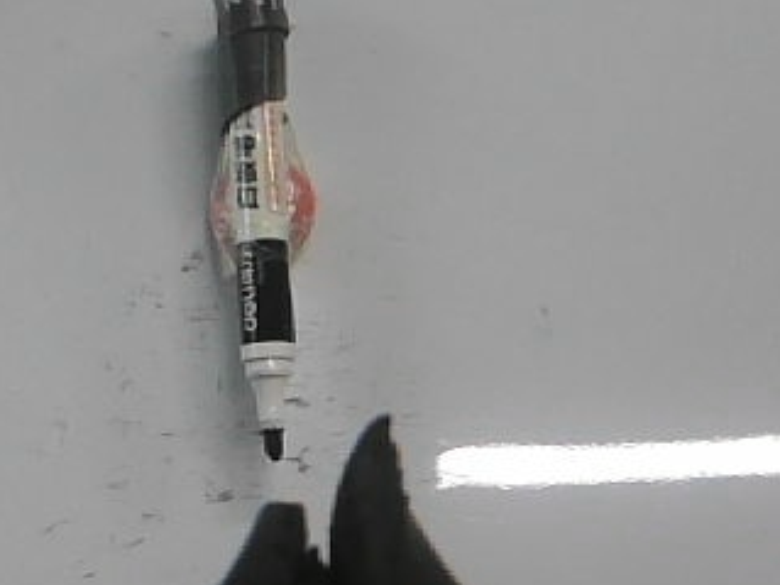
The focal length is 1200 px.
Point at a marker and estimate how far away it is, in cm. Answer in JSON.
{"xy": [265, 201], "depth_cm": 32.3}
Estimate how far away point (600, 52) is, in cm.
35.6
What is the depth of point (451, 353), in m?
0.340
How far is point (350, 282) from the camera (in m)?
0.345
